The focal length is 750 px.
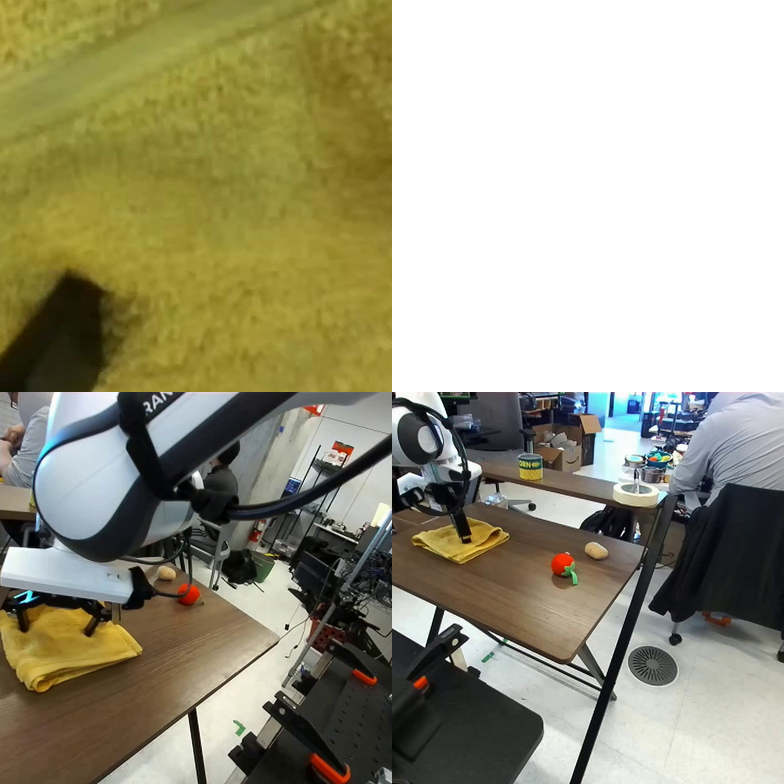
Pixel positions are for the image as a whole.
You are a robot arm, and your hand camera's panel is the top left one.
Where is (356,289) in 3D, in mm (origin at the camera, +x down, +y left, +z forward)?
(18, -30, 142)

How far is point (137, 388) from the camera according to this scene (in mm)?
149

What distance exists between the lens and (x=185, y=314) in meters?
0.143

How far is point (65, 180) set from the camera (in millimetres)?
134

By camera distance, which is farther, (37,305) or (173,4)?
(37,305)

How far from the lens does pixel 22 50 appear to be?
122 millimetres

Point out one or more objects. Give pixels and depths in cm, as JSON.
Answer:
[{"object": "yellow towel", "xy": [214, 170], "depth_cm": 13.3}]

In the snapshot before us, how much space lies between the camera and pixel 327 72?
4.97 inches

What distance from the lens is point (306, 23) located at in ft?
0.403

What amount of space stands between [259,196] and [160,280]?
2.4cm

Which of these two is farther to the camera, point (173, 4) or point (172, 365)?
point (172, 365)

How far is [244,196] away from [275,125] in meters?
0.014

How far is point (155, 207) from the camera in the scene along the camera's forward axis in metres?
0.136

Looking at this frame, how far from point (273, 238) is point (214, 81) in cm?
3.2

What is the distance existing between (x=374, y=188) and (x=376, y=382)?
0.040 meters

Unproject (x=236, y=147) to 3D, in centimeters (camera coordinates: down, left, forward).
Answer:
(-0.8, -0.7, 13.1)

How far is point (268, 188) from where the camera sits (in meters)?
0.135
